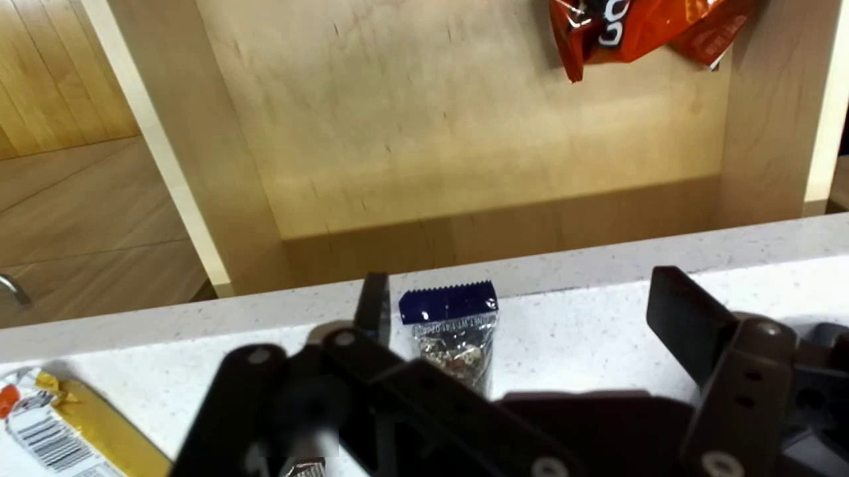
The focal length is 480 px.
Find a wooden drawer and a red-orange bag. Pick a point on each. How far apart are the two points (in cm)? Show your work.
Wooden drawer: pixel (379, 138), depth ~ 35.3 cm
Red-orange bag: pixel (608, 30), depth ~ 26.8 cm
Gap in the image plane ~ 14.2 cm
Depth gap = 35.3 - 26.8 = 8.5 cm
Distance = sqrt(gap in the image plane**2 + depth gap**2) = sqrt(14.2**2 + 8.5**2) = 16.5 cm
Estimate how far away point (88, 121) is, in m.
1.079
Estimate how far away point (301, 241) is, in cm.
39.5
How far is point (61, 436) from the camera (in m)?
0.251
